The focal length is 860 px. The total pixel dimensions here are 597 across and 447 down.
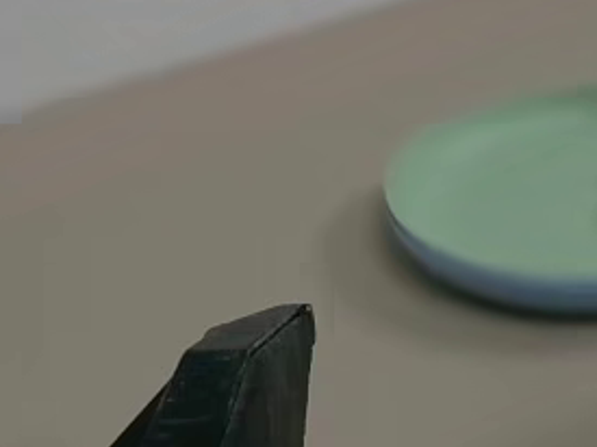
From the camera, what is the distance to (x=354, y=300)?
1.176ft

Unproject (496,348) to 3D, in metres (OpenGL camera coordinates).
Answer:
(0.073, -0.046, -0.308)

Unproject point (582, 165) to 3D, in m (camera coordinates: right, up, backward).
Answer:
(0.146, 0.030, -0.423)

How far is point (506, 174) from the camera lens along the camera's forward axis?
423mm

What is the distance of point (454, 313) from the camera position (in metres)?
0.33

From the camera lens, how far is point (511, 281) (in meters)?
0.32

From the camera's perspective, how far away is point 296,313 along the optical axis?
0.10m

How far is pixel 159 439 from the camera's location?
0.234ft

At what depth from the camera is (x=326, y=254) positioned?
40.1 cm

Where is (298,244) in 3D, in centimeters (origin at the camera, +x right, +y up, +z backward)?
(0.1, -1.0, -41.7)

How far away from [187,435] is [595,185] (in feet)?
1.20

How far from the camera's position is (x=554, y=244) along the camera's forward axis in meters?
0.35

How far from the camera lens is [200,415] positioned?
0.07m
